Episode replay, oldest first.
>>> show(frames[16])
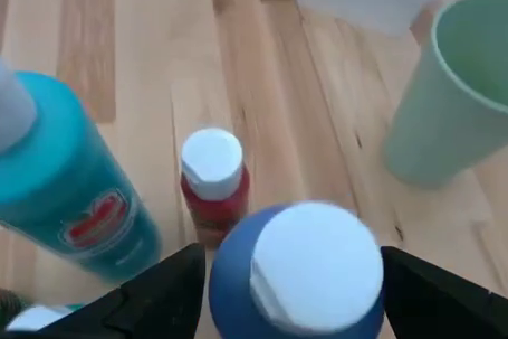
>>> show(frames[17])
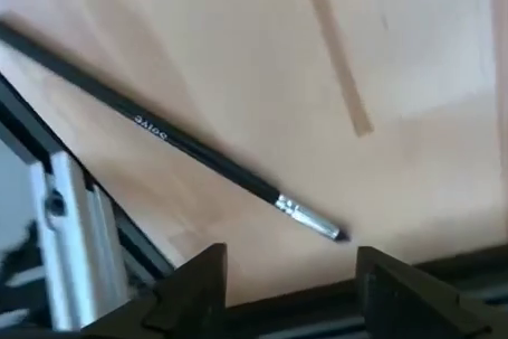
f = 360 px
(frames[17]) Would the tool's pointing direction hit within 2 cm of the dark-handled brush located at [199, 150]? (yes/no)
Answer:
No.
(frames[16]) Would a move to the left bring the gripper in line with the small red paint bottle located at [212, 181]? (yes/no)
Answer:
Yes.
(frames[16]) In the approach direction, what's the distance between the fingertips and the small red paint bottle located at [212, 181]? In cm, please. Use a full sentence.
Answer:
The remaining forward travel before the fingers are even with the small red paint bottle located at [212, 181] is 4.9 cm.
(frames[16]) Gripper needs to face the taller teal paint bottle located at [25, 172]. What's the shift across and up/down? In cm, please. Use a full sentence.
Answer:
The end effector points straight at the taller teal paint bottle located at [25, 172] after shifting 8.0 cm to the left and 2.5 cm up.
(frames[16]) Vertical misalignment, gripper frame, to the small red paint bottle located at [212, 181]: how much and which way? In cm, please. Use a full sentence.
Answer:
According to the wrist camera, the small red paint bottle located at [212, 181] sits relative to the claw's center line at 0.8 cm up.
